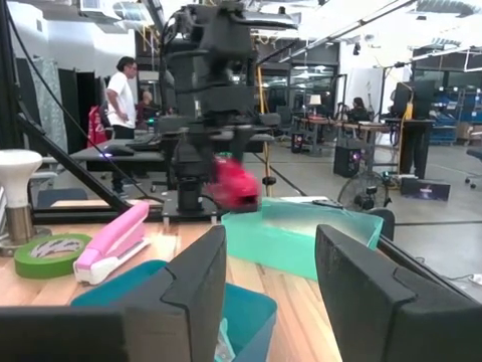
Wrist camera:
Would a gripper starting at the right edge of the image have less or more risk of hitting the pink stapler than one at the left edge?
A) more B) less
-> B
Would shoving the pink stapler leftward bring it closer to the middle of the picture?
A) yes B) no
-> B
